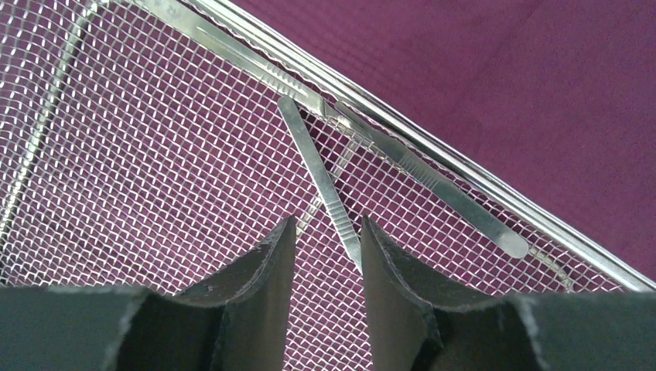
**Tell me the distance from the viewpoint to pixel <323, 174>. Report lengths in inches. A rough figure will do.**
About 7 in.

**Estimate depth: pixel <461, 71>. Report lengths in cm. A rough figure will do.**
It's roughly 16 cm from the lens.

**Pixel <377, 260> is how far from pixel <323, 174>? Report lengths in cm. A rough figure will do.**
roughly 9 cm

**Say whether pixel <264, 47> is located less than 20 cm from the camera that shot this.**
yes

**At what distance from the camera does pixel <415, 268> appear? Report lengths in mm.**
About 88 mm.

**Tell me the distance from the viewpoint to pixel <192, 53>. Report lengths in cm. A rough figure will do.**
It's about 17 cm away.

